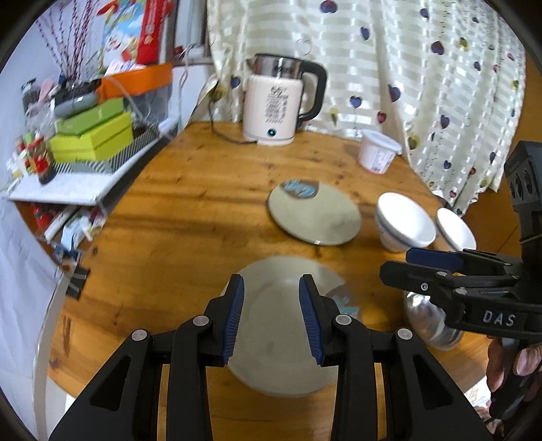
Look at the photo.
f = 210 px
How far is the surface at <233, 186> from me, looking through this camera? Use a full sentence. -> From the look of it, the surface at <233, 186> is 36.6 cm from the camera.
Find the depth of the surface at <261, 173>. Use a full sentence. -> The surface at <261, 173> has a depth from the camera of 40.5 cm.
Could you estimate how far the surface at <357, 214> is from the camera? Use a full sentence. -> In this image, the depth of the surface at <357, 214> is roughly 32.4 cm.
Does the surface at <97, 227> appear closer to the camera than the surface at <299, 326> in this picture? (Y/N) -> N.
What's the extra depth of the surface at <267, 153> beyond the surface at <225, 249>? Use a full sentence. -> The front-to-back separation from the surface at <225, 249> back to the surface at <267, 153> is 20.7 cm.
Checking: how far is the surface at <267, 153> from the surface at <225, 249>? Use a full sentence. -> Taking depth into account, the surface at <267, 153> and the surface at <225, 249> are 29.6 cm apart.
